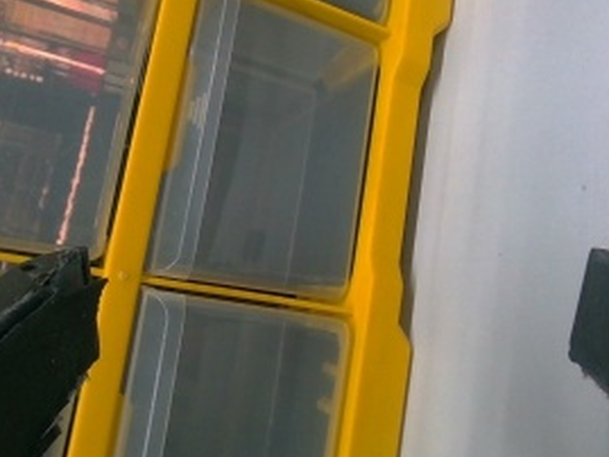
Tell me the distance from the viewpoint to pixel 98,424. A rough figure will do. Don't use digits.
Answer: one hundred fifty-three millimetres
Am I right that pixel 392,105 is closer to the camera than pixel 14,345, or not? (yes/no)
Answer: no
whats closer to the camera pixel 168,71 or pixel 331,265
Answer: pixel 168,71
